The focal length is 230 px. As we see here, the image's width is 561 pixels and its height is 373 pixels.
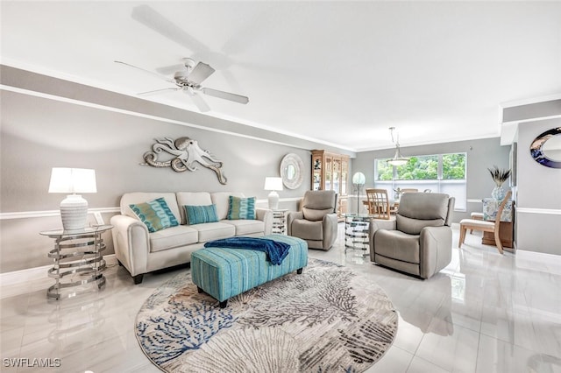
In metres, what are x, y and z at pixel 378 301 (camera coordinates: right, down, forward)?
(0.94, 1.11, 2.20)

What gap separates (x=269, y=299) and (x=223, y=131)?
3359mm

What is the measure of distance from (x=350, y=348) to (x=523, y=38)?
3037mm

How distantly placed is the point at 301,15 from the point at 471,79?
8.03 feet

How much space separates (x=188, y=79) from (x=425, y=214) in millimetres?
3429

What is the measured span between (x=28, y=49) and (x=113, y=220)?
200 cm

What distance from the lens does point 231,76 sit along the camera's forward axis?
2.86 metres

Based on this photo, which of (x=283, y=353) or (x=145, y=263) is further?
(x=145, y=263)

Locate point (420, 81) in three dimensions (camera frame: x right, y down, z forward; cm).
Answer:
(180, -135, 295)

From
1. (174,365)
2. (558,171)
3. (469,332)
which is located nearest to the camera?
(174,365)

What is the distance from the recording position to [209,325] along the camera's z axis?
1823mm

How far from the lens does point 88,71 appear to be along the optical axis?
9.17 feet

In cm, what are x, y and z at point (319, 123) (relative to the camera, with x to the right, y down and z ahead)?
(85, -136, 496)

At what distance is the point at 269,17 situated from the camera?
1.86 meters

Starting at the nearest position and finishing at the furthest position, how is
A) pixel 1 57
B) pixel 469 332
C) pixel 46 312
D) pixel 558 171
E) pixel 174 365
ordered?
pixel 174 365 → pixel 469 332 → pixel 46 312 → pixel 1 57 → pixel 558 171

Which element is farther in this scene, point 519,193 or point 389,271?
point 519,193

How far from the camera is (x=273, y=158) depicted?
566 centimetres

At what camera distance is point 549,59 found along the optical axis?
2436 mm

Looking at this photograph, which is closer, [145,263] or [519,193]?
[145,263]

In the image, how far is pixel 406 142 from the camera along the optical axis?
6777 millimetres

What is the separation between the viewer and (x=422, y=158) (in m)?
6.89

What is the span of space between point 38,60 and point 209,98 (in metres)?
1.91

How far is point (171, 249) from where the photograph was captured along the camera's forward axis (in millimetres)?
2861
